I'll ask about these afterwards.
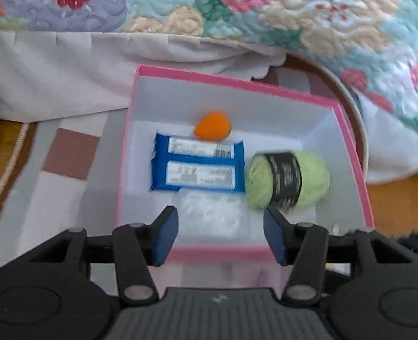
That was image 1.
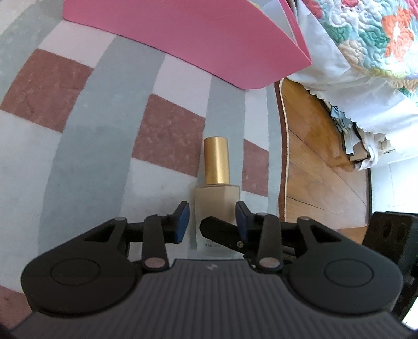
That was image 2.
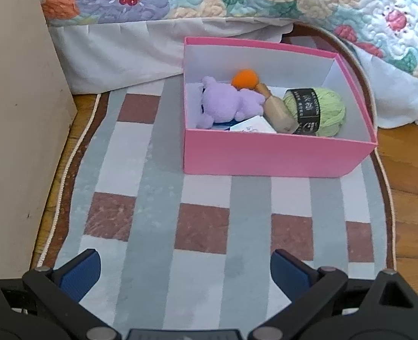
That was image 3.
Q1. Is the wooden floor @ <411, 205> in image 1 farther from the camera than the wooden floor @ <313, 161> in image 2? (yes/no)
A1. Yes

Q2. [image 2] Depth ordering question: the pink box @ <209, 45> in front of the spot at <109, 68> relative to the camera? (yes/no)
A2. No

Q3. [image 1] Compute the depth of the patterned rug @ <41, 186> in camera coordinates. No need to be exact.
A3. 30 centimeters

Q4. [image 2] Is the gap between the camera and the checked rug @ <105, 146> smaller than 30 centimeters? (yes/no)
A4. Yes

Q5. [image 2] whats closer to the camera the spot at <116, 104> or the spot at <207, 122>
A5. The spot at <116, 104>

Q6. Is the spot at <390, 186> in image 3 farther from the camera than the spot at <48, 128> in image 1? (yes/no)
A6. Yes

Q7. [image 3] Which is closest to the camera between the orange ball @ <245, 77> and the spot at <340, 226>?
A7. The spot at <340, 226>

